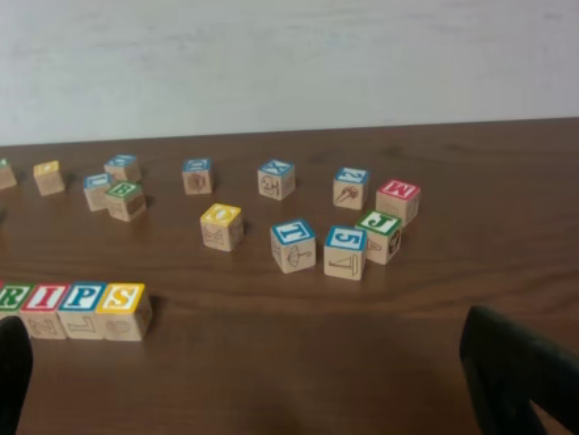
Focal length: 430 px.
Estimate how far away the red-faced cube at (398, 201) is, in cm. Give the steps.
Actual size ≈ 4.3 cm
Edge pixels: (376, 195), (419, 207)
Size in the image = √((419 − 376)² + (207 − 195)²) = 45 px
Depth = focal length × actual size ÷ size in the image = 430 × 4.3 ÷ 45 = 41.1 cm
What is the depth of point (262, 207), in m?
0.453
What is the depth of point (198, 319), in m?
0.329
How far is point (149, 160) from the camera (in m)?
0.583
